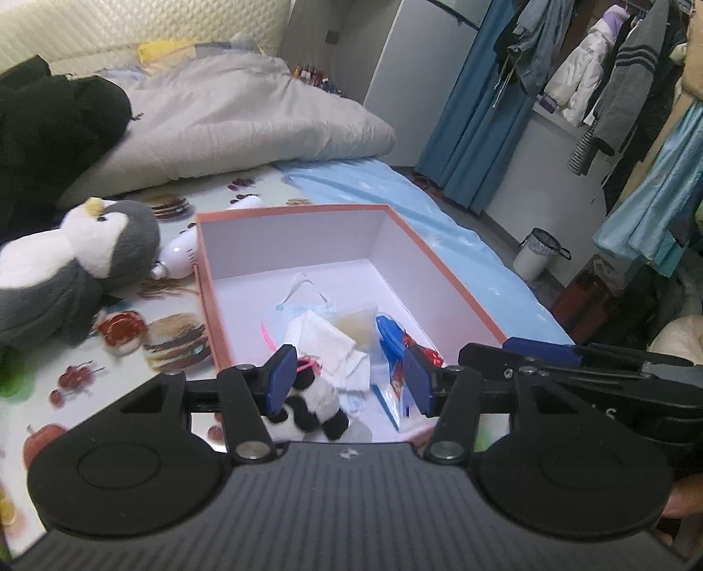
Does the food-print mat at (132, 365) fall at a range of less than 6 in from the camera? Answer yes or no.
No
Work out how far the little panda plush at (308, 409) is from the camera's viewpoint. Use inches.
The little panda plush at (308, 409) sits about 12.3 in away.
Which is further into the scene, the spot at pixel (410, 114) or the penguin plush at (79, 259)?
The spot at pixel (410, 114) is the farther one.
